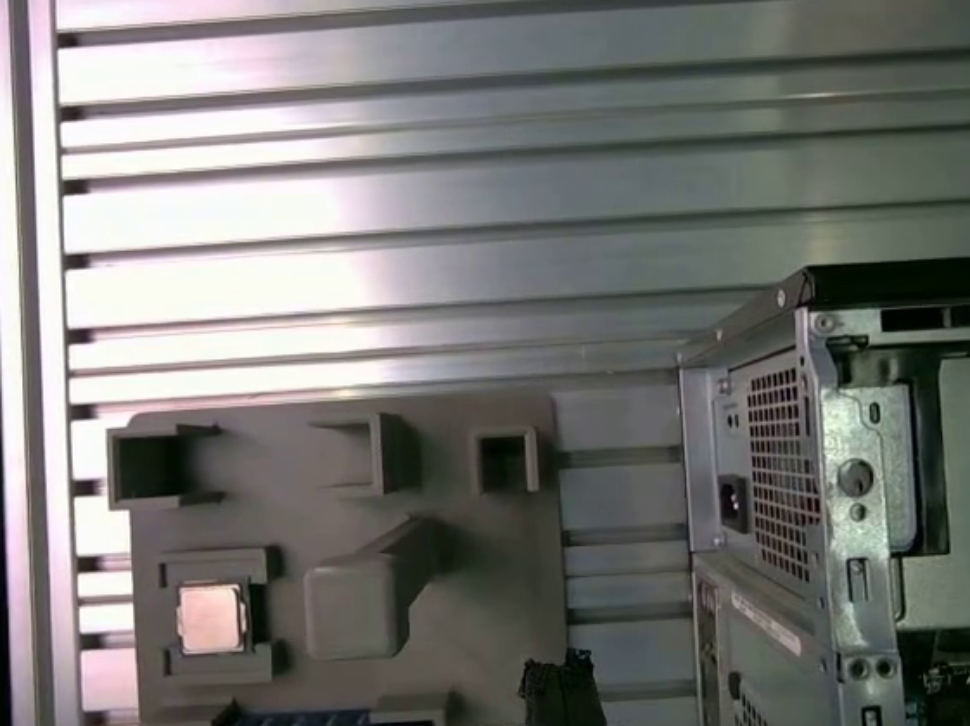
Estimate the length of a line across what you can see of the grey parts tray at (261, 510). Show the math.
Real span: about 21.9 cm
Edges: (136, 621), (562, 595)
Span in pixels = sqrt((562 - 136)^2 + (621 - 595)^2) = 427 px
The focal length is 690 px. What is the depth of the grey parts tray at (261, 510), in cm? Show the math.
Distance = focal length * real span / span in pixels = 690 * 21.9 / 427 = 35.4 cm
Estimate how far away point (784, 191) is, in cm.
35.5
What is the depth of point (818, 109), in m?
0.357
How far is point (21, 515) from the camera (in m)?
0.356
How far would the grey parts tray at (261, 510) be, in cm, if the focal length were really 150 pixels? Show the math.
Distance = focal length * real span / span in pixels = 150 * 21.9 / 427 = 7.7 cm
